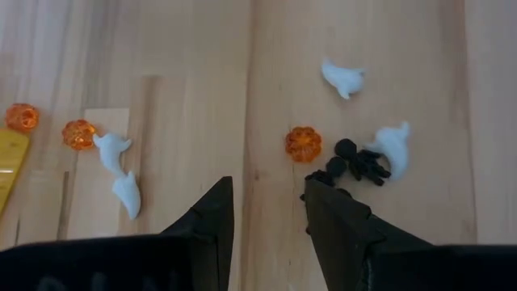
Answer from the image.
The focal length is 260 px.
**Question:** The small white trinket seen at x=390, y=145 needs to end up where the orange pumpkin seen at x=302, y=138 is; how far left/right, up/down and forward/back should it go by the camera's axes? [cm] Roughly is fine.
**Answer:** left by 5, up by 0, forward by 1

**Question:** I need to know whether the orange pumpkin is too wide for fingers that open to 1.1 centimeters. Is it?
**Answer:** Yep

